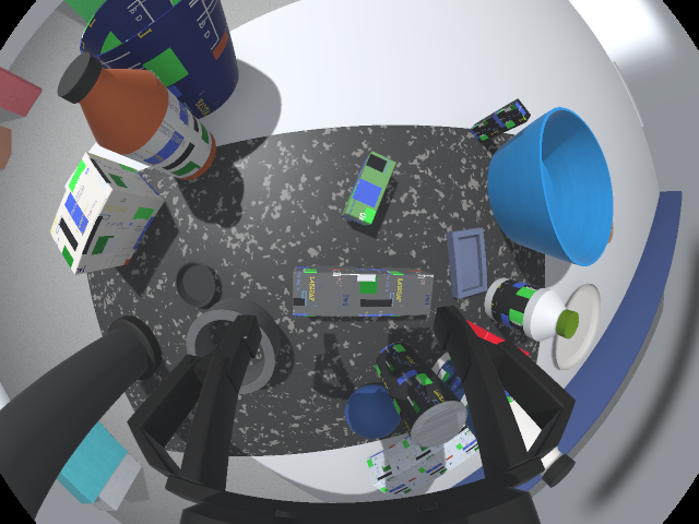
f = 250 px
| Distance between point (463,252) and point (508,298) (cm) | 8.2 |
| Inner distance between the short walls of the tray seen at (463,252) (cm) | 6.7 |
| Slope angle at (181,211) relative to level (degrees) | 0 |
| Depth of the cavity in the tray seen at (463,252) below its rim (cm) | 0.8 |
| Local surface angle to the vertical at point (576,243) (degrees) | 9 |
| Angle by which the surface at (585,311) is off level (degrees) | 0 |
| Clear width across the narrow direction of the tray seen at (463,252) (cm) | 3.3 |
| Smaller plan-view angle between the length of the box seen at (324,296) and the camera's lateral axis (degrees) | 3 |
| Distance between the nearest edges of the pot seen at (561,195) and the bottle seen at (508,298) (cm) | 3.7 |
